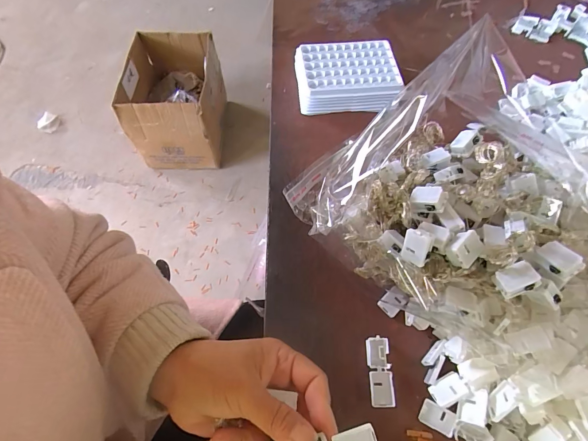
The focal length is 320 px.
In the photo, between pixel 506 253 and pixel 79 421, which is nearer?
pixel 79 421

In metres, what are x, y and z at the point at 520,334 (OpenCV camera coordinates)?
(0.180, 0.091, 0.249)

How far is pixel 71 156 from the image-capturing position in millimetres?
1278

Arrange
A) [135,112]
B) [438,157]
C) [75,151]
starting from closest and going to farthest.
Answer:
[438,157] < [135,112] < [75,151]

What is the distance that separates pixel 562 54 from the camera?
1.603ft

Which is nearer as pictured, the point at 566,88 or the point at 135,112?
the point at 566,88

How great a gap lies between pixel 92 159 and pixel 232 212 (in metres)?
0.637

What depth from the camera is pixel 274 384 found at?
238mm

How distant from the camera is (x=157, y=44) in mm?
1173

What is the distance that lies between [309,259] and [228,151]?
3.485ft

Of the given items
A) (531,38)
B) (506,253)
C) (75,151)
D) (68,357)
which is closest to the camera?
(68,357)

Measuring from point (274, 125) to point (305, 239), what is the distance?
0.540 ft

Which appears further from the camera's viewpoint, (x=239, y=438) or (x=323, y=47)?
(x=323, y=47)

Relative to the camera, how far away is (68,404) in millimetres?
198

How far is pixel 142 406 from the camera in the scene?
0.789 ft

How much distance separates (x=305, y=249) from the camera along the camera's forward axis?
0.332 metres

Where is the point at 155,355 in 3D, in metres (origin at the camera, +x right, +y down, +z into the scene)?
(-0.103, 0.100, 0.234)

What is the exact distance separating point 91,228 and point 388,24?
0.540 metres

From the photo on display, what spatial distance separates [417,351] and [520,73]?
44.5 centimetres

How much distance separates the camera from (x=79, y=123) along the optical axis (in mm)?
1386

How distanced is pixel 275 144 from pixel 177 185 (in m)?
0.908

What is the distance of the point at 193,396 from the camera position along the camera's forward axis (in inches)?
8.63

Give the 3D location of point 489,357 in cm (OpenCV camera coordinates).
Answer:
(15.8, 11.1, 25.3)
